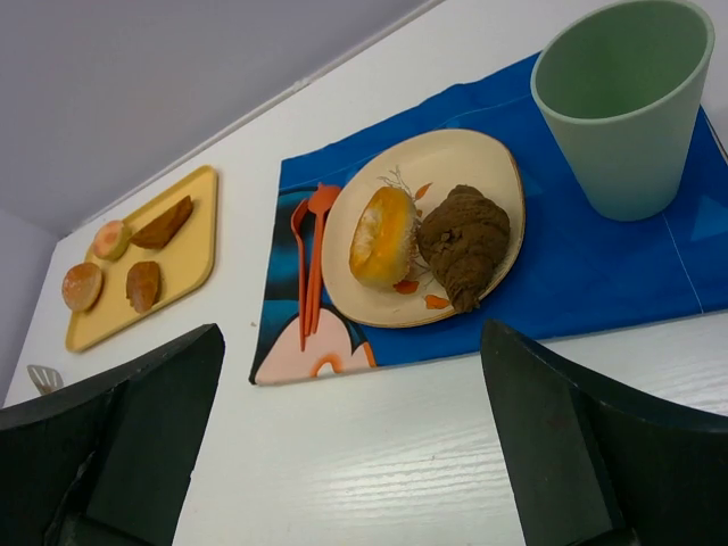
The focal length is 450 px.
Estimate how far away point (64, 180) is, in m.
0.79
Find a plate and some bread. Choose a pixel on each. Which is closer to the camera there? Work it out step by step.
Plate: at (433, 162), depth ~ 43.0 cm
Bread: at (84, 278), depth ~ 67.9 cm
Depths: 43.0 < 67.9
Closer: plate
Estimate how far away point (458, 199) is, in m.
0.34
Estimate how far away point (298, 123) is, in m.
0.61
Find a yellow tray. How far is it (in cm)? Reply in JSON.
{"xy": [185, 261], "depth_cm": 60.9}
